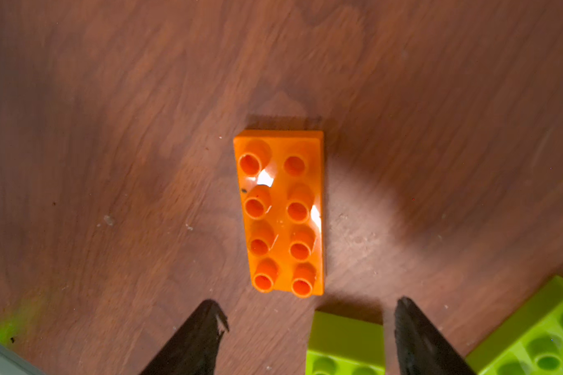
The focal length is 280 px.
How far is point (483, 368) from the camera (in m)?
0.11
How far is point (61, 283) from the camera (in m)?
0.16
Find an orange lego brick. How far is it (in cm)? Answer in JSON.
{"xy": [279, 157], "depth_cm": 9.6}
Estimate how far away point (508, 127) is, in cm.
9.0
